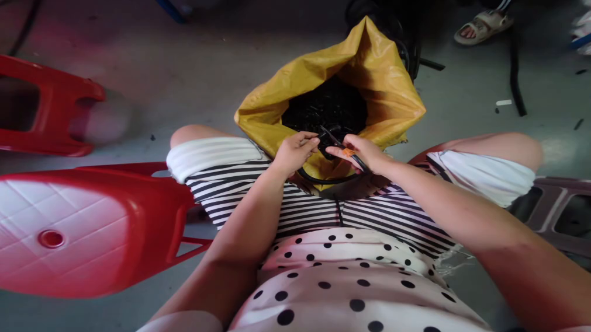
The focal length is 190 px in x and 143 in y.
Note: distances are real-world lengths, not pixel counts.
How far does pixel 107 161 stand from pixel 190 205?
0.721 metres

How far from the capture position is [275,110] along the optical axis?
0.566 m

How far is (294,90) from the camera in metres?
0.502

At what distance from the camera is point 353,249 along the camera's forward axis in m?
0.247

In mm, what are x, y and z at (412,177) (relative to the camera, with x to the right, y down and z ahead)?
(193, 24, 276)

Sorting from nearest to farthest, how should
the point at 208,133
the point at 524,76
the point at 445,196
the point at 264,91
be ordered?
the point at 445,196 → the point at 208,133 → the point at 264,91 → the point at 524,76

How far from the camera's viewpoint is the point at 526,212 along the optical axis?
2.234ft

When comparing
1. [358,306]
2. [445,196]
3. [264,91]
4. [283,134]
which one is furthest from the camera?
[283,134]

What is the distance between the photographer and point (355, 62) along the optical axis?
565mm

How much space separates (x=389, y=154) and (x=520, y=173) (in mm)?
550

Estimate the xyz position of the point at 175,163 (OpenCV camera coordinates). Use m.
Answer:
(-0.224, -0.003, 0.398)

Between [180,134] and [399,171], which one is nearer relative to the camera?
[399,171]

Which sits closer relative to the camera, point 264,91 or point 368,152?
point 368,152

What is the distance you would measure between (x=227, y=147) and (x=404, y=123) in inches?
15.49

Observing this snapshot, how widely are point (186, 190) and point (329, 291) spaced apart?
413 mm

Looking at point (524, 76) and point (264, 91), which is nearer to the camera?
point (264, 91)

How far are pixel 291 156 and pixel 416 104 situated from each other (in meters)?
0.337

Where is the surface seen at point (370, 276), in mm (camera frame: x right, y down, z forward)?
(82, 161, 178)

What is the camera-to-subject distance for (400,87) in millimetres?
436

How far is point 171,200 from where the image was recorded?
16.92 inches

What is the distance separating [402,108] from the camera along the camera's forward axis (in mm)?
458

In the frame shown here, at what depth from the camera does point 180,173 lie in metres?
0.391

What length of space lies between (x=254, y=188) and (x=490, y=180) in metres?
0.395
